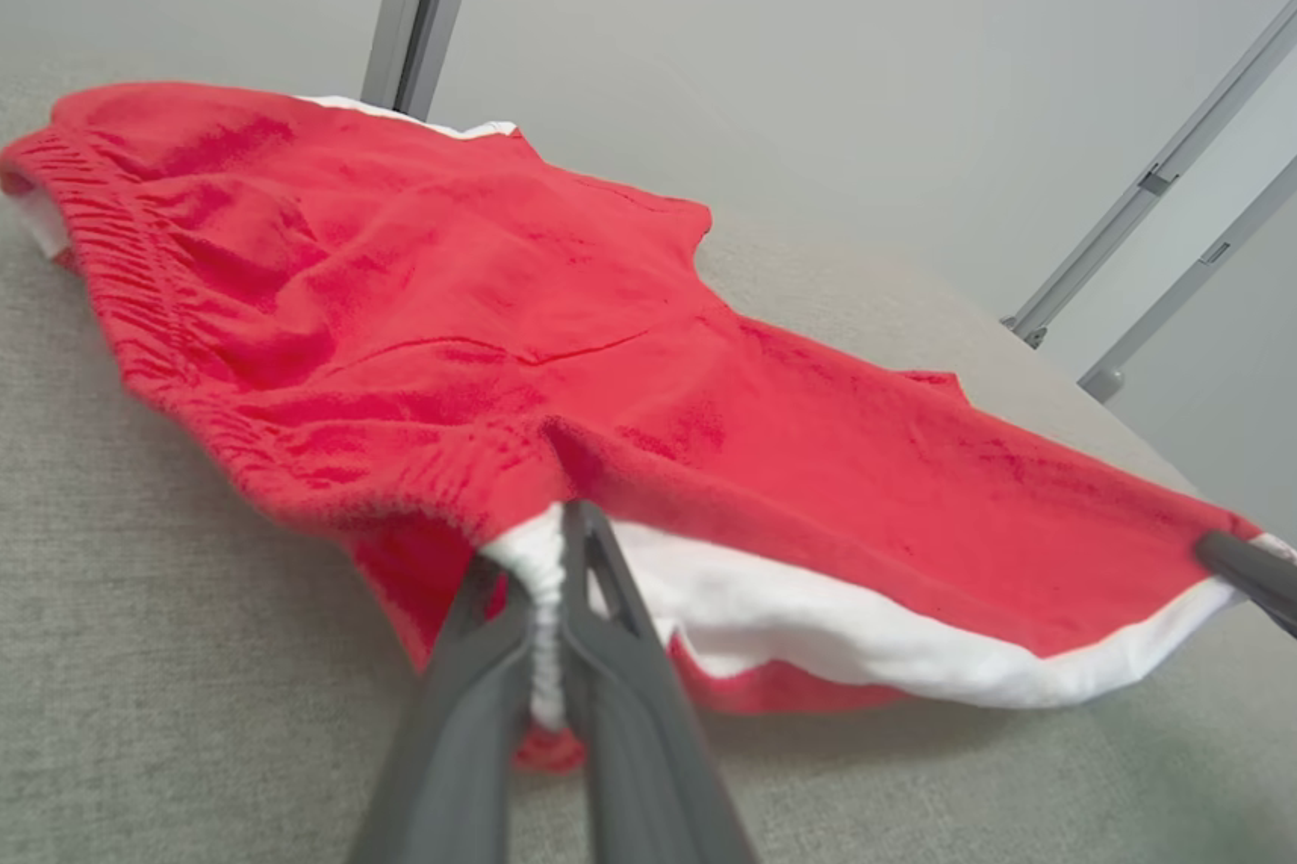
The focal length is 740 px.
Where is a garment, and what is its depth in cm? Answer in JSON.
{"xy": [447, 303], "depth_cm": 21.9}
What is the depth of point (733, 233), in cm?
44.2
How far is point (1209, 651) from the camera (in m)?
0.312
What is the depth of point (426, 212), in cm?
25.7
